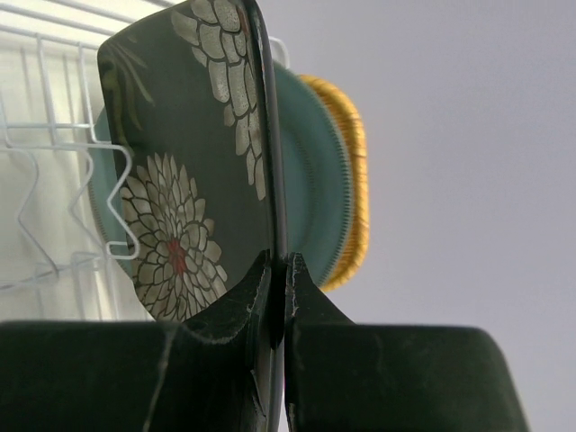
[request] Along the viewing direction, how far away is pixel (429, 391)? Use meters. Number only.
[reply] 0.030
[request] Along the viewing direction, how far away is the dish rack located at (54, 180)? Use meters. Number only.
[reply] 0.274
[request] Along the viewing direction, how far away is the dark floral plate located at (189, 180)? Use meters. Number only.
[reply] 0.188
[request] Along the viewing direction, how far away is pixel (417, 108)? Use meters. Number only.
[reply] 0.327
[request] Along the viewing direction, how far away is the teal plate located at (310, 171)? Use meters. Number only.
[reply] 0.248
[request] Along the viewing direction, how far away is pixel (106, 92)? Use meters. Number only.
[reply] 0.219
